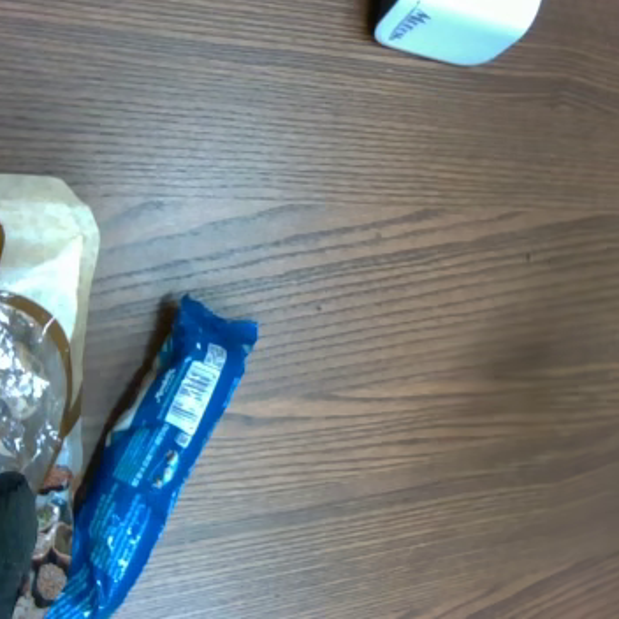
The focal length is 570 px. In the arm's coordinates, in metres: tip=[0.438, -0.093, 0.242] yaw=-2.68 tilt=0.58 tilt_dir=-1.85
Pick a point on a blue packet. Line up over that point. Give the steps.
Blue packet: pixel (159, 435)
Going straight down, the gripper lands at: (147, 346)
Error right in the image ≈ 0.001 m
Error up in the image ≈ -0.042 m
Image right, in the arm's axes = (cos(yaw), sin(yaw)) = (cos(-2.68), sin(-2.68)) = (-0.895, -0.445)
Image up, in the arm's axes = (-sin(yaw), cos(yaw)) = (0.445, -0.895)
Move = error right × image right + error up × image up = 0.001 × (-0.895, -0.445) + (-0.042) × (0.445, -0.895) = (-0.020, 0.037) m
New position = tip + move = (0.438, -0.093) + (-0.020, 0.037) = (0.418, -0.056) m
Distance to move = √((-0.020)² + 0.037²) = 0.042 m
Lined up before the move (within 0.02 m)? 0.042 ≥ 0.02, so no
